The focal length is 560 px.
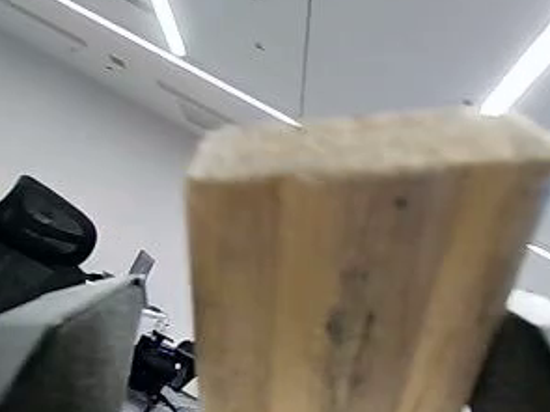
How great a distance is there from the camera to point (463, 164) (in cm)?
6.4

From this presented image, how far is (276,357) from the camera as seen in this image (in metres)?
0.076

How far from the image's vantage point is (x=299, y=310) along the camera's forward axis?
0.072 m

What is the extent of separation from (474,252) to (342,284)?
1.7 cm

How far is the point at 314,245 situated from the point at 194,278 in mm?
17

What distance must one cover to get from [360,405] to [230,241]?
3.2 centimetres

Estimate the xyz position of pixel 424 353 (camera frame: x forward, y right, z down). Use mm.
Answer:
(76, 20, 20)

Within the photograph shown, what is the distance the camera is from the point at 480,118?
74mm

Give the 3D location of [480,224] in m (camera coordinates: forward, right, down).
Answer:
(0.066, 0.024, 0.002)

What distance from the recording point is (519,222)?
0.221 feet

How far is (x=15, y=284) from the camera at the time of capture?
4.203 feet

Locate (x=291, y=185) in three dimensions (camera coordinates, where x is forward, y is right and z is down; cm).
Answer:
(6.4, 0.2, -0.2)

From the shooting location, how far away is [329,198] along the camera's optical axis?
0.211ft

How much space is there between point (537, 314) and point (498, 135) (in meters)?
0.026

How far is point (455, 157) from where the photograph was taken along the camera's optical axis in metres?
0.065

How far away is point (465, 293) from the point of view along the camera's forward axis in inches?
2.83

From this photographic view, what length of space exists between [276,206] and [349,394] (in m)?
0.031
